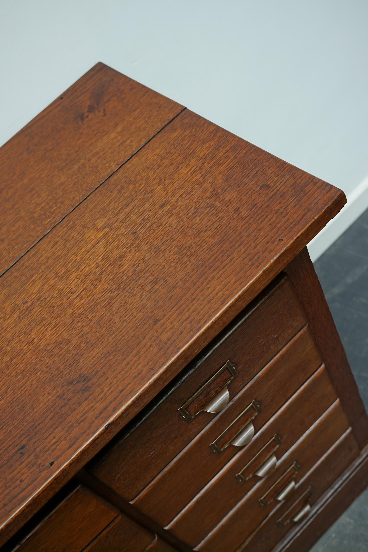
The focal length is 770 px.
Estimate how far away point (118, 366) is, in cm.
78.0
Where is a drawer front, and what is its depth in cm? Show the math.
Pixel: (203, 390)
Edge pixels: (110, 485), (296, 296)
Size in the image = √((296 − 110)² + (485 − 296)²) = 265 px
Actual size ≈ 29.3 cm
Distance = focal length × actual size / size in the image = 770 × 29.3 / 265 = 85.1 cm
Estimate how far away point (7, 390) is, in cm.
80.2
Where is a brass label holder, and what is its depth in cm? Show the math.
Pixel: (215, 399)
Edge pixels: (185, 420), (236, 365)
Size in the image = √((236 − 185)² + (420 − 365)²) = 75 px
Actual size ≈ 8.4 cm
Distance = focal length × actual size / size in the image = 770 × 8.4 / 75 = 86.2 cm
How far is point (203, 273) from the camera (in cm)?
81.0
